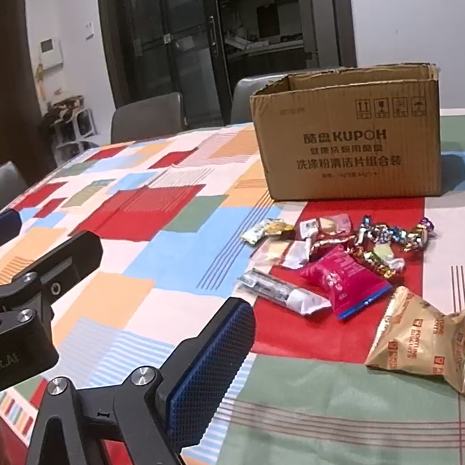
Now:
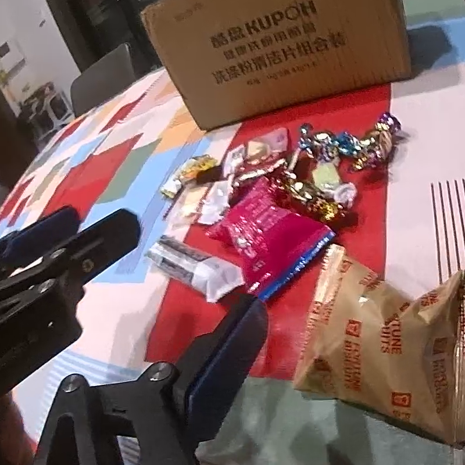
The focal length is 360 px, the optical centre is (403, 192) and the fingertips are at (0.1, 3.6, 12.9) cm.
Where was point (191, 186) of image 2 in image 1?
[272, 239]
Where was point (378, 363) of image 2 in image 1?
[429, 340]
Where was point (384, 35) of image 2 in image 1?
[428, 164]
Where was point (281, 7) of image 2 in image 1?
[362, 128]
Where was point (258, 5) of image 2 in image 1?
[346, 122]
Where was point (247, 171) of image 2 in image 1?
[326, 238]
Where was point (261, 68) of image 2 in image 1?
[335, 167]
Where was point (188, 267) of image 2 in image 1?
[283, 291]
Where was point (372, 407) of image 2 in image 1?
[419, 368]
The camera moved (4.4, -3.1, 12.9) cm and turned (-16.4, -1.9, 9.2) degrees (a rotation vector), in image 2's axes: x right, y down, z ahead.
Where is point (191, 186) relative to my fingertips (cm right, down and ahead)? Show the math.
Same point in image 1: (272, 239)
Lens distortion: too large to triangulate
Depth ≈ 26.4 cm
Right of the camera ≈ -17.8 cm
Down from the camera ≈ -0.6 cm
Offset = (right, down, depth) - fingertips = (-17.8, -0.6, 26.4) - (0.1, 3.6, 12.9) = (-17.9, -4.2, 13.5) cm
Between the fingers? no
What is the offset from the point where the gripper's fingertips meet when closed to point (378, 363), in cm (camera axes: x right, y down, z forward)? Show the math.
Same point in image 1: (429, 340)
Lens distortion: large, but it has little effect on this depth
Without the rotation = (429, 340) rotated by (16.4, 1.9, -9.2) degrees = (453, 224)
Disparity in y = 224 - 363 = -139 px
Pixels from centre = 224 - 192 = 32 px
Depth = (focal length × move down - pixels from centre × move ahead) / disparity = (360 × (-3.1) - 32 × 12.9) / (-139) = (-1116 - 412.8) / (-139) = -1528.8 / (-139) = 11.0 cm
Right of the camera ≈ -0.8 cm
Down from the camera ≈ 5.7 cm
Offset = (right, down, depth) - fingertips = (-0.8, 5.7, 11.0) - (0.1, 3.6, 12.9) = (-0.9, 2.1, -1.9) cm
Between the fingers? maybe
